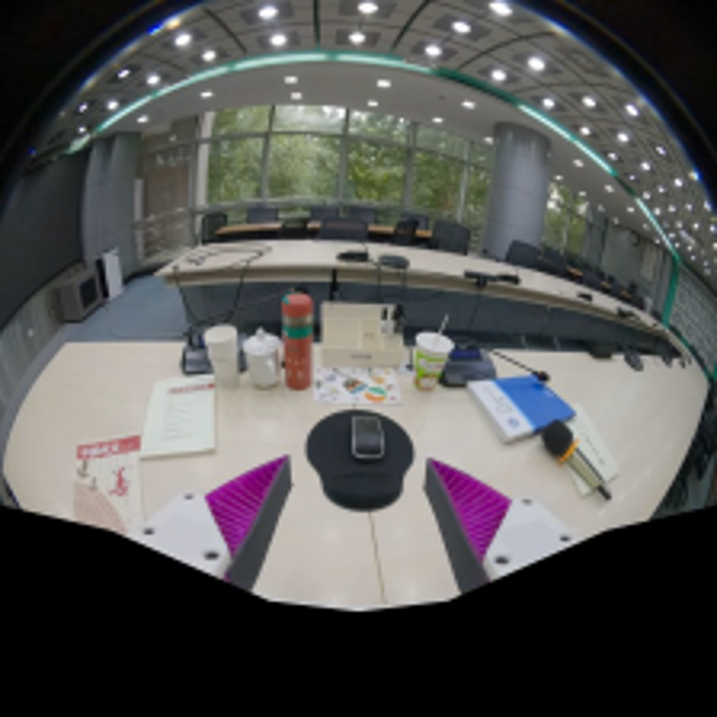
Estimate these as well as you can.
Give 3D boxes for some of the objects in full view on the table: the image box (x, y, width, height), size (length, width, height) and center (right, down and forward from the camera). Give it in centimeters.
black mouse pad: [307, 410, 106, 102]; [20.6, 19.9, 1.6]; [-0.3, 18.2, 50.7] cm

